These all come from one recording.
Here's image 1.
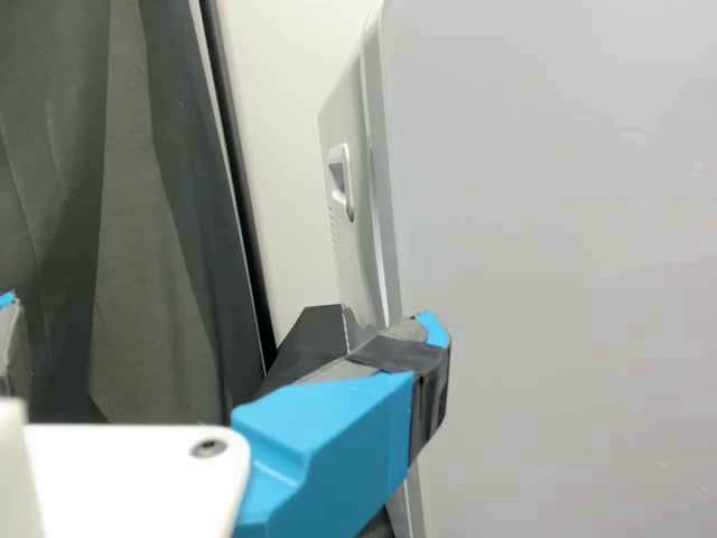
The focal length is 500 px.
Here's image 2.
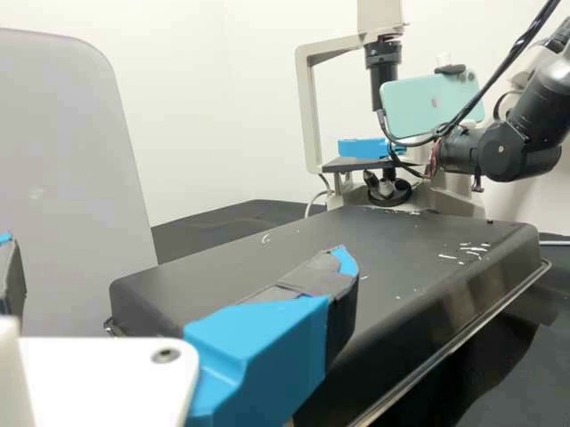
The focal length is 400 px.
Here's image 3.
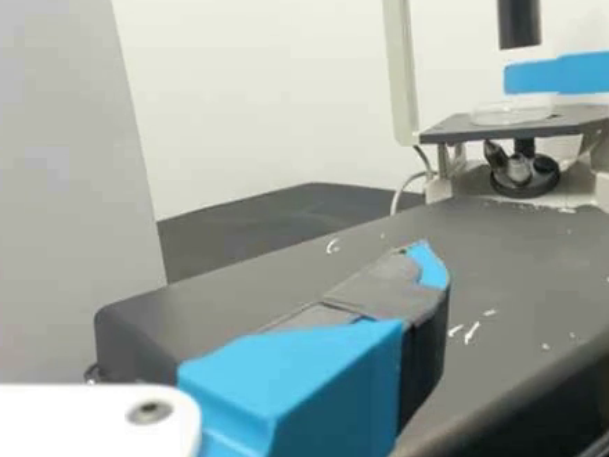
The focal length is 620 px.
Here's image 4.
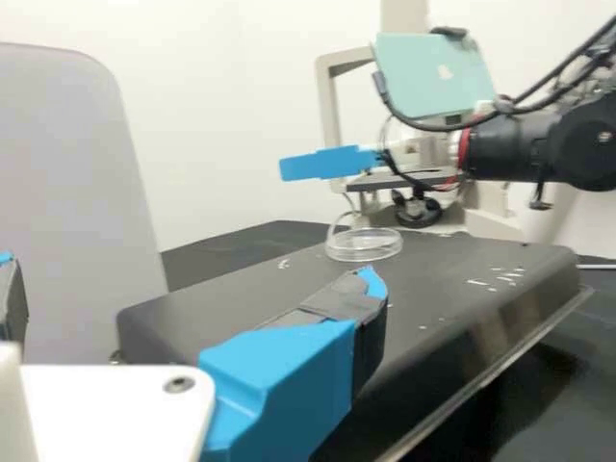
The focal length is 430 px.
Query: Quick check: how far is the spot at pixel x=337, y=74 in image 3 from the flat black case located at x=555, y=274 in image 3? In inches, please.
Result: 36.9 in
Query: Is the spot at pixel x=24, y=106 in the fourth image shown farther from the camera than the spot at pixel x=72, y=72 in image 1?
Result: no
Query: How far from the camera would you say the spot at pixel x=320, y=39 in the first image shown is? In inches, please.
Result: 25.2 in
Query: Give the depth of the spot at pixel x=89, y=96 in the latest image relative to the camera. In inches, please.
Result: 15.5 in
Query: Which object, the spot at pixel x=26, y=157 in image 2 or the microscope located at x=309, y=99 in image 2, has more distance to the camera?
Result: the microscope located at x=309, y=99 in image 2
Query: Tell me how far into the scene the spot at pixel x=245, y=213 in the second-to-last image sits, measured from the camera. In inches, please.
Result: 43.6 in
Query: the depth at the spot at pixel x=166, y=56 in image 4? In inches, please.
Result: 44.1 in
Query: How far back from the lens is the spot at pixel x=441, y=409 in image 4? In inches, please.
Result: 10.1 in
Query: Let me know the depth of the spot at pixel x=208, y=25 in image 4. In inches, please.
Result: 47.4 in
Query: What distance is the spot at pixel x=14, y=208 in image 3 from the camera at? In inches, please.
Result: 15.1 in
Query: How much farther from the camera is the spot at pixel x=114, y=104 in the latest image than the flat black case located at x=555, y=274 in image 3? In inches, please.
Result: 2.4 in
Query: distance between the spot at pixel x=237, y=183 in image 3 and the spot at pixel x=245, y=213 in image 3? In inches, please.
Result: 6.8 in
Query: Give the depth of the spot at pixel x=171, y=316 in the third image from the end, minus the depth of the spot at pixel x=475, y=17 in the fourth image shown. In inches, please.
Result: -21.4 in
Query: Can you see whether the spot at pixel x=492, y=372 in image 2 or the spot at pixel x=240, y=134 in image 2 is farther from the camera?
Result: the spot at pixel x=240, y=134 in image 2
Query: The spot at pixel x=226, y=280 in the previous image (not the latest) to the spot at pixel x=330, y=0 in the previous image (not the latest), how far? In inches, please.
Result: 36.3 in
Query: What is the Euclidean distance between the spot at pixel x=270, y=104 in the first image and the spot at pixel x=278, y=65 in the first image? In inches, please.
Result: 1.9 in
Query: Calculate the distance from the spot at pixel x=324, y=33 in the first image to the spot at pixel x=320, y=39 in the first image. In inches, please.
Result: 0.4 in
